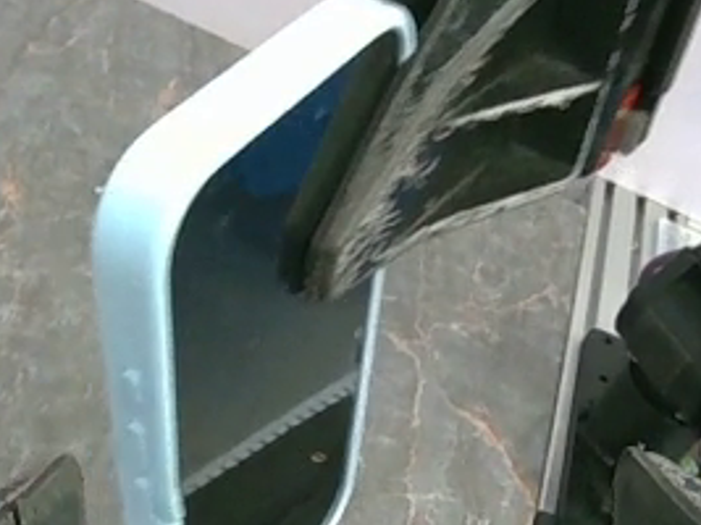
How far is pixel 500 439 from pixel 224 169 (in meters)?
0.509

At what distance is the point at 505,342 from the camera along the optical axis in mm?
691

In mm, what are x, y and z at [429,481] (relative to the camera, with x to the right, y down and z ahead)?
(45, 126, 580)

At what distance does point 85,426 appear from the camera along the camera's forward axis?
1.737 ft

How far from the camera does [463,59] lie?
18.7 centimetres

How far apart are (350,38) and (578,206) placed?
0.707m

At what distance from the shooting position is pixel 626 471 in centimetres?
14.0

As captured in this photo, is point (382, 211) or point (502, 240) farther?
point (502, 240)

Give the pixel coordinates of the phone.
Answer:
(253,342)

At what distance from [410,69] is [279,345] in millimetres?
54

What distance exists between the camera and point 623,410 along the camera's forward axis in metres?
0.606

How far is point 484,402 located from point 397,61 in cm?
48.1

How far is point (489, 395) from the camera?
25.55 inches

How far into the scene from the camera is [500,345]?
0.689 m

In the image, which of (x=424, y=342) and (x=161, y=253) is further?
(x=424, y=342)

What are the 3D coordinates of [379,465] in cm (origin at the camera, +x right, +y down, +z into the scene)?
(1.6, 11.6, 57.6)

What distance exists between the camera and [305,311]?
0.194m

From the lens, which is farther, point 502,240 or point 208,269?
point 502,240
